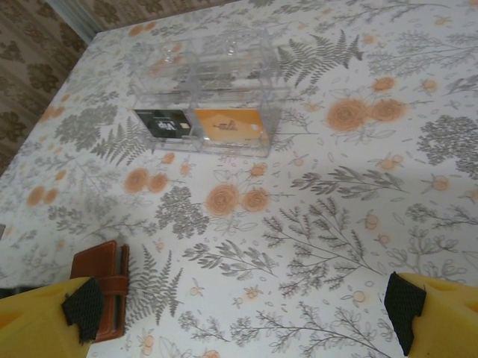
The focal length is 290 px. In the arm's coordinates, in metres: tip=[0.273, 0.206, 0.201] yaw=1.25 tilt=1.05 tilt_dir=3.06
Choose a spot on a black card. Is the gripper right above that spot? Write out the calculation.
Black card: at (163, 123)
Spot straight below the gripper: (330, 331)
Offset right in the picture ≈ -0.174 m
Offset up in the picture ≈ 0.259 m
Picture right, in the arm's axes = (cos(yaw), sin(yaw)) = (cos(1.25), sin(1.25)) = (0.315, 0.949)
Picture up, in the arm's axes = (-sin(yaw), cos(yaw)) = (-0.949, 0.315)
Move = offset right × picture right + offset up × picture up = -0.174 × (0.315, 0.949) + 0.259 × (-0.949, 0.315) = (-0.301, -0.084) m
Target = tip + move = (0.273, 0.206) + (-0.301, -0.084) = (-0.028, 0.122) m
Distance to move = √((-0.301)² + (-0.084)²) = 0.313 m
Lined up (within 0.02 m)? 0.313 ≥ 0.02, so no
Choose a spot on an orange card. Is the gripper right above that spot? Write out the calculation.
Orange card: at (228, 125)
Spot straight below the gripper: (330, 331)
Offset right in the picture ≈ -0.077 m
Offset up in the picture ≈ 0.222 m
Picture right, in the arm's axes = (cos(yaw), sin(yaw)) = (cos(1.25), sin(1.25)) = (0.315, 0.949)
Picture up, in the arm's axes = (-sin(yaw), cos(yaw)) = (-0.949, 0.315)
Move = offset right × picture right + offset up × picture up = -0.077 × (0.315, 0.949) + 0.222 × (-0.949, 0.315) = (-0.235, -0.003) m
Target = tip + move = (0.273, 0.206) + (-0.235, -0.003) = (0.038, 0.203) m
Distance to move = √((-0.235)² + (-0.003)²) = 0.235 m
Lined up (within 0.02 m)? 0.235 ≥ 0.02, so no
